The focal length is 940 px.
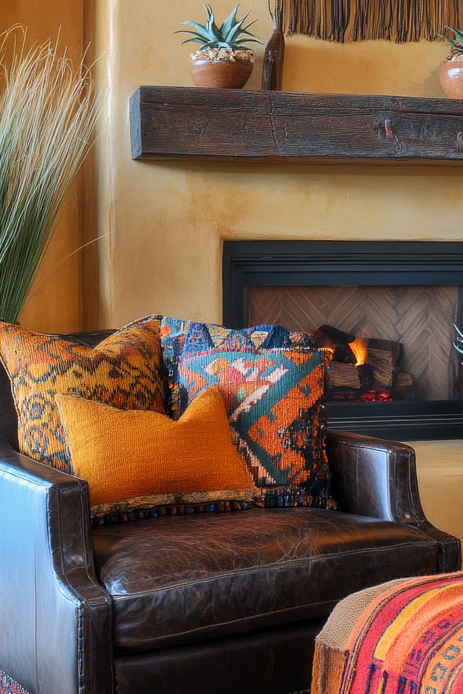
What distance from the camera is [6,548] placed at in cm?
185

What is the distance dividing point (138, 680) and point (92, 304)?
6.64ft

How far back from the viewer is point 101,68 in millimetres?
3376

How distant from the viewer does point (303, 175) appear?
332 cm

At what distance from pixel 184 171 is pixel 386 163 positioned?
2.37 feet

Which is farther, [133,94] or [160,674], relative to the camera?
[133,94]

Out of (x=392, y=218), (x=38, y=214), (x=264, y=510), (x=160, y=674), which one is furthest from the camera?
(x=392, y=218)

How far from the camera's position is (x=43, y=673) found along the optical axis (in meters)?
1.69

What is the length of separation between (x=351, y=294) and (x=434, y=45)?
96 cm

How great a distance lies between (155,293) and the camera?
324 centimetres

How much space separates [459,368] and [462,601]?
7.76 feet

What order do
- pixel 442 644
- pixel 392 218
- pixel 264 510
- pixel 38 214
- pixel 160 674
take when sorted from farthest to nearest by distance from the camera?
pixel 392 218, pixel 38 214, pixel 264 510, pixel 160 674, pixel 442 644

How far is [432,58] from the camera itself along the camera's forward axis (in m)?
3.42

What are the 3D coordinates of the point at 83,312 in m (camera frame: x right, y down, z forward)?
(-0.57, -0.13, 3.63)

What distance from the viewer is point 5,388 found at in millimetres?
2175

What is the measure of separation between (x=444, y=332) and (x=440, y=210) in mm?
497

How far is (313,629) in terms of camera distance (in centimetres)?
181

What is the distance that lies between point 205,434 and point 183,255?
53.4 inches

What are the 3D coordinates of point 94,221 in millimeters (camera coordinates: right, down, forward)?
(-507, -465, 3474)

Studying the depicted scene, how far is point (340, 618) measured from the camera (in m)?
1.42

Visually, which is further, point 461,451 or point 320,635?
point 461,451

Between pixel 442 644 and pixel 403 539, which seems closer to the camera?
pixel 442 644

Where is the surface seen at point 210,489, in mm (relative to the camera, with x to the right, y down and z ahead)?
(-45, 302, 2001)
